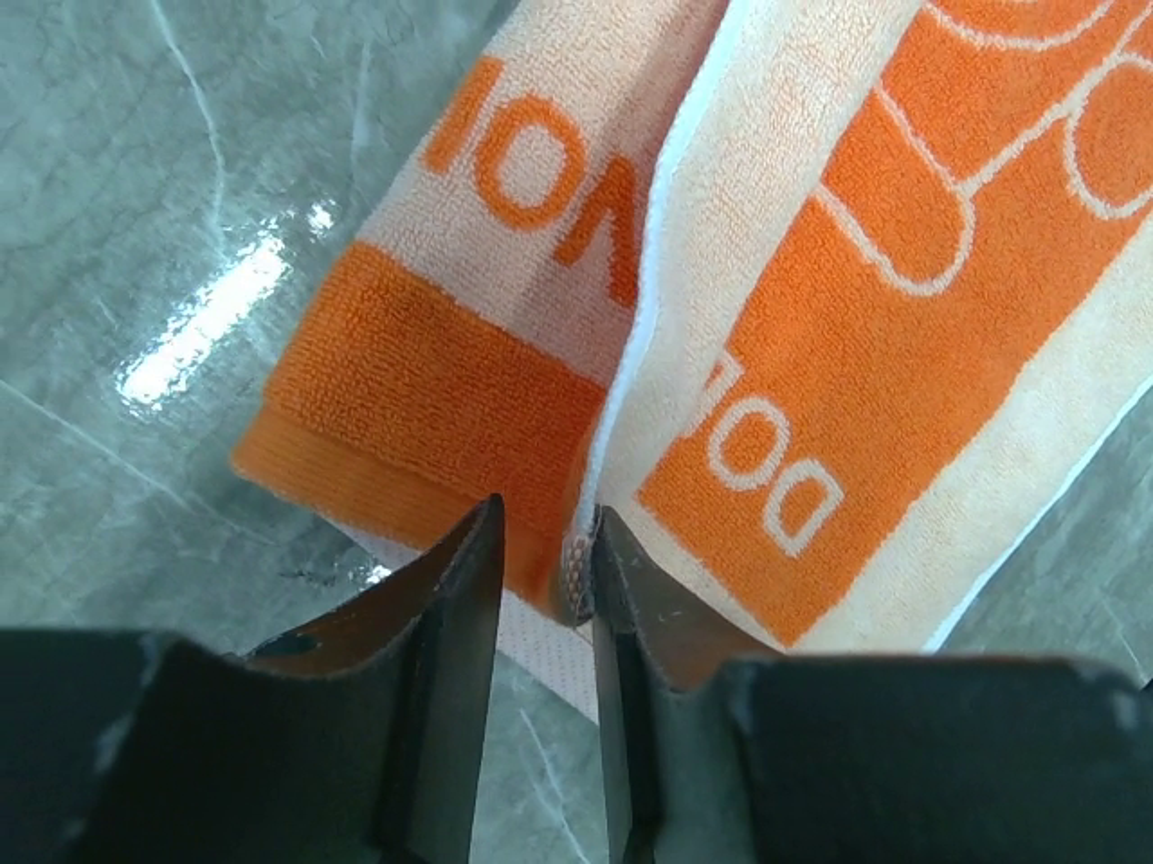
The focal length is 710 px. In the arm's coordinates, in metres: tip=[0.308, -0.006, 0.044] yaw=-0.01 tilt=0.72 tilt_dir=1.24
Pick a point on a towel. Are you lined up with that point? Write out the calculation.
Towel: pixel (779, 279)
Spot straight below the gripper: (519, 483)
Gap right in the picture ≈ 0.070 m
Gap up in the picture ≈ 0.051 m
Picture right, in the arm's axes = (cos(yaw), sin(yaw)) = (cos(-0.01), sin(-0.01)) = (1.000, -0.010)
Picture up, in the arm's axes = (-sin(yaw), cos(yaw)) = (0.010, 1.000)
Move = gap right × picture right + gap up × picture up = 0.070 × (1.000, -0.010) + 0.051 × (0.010, 1.000) = (0.071, 0.050) m
New position = tip + move = (0.308, -0.006) + (0.071, 0.050) = (0.379, 0.044) m
Length of the move = √(0.071² + 0.050²) = 0.087 m
Lined up (within 0.02 m)? 0.087 ≥ 0.02, so no
